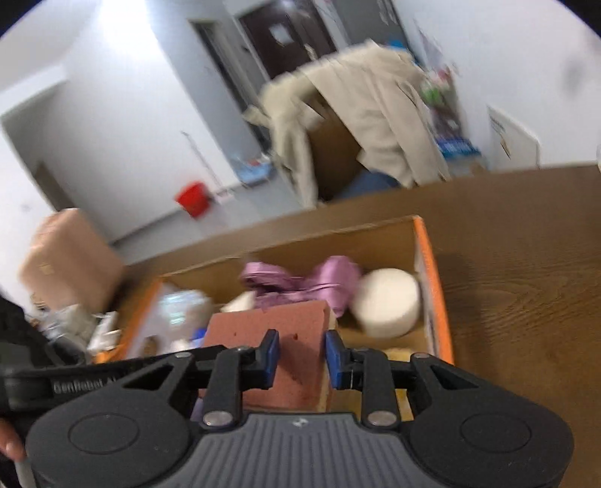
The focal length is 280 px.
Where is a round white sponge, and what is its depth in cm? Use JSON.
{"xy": [385, 305], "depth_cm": 21.9}
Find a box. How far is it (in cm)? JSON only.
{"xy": [399, 243], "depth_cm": 24.2}
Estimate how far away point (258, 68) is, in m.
3.42
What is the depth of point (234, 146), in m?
2.65
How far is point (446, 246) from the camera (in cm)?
27.3
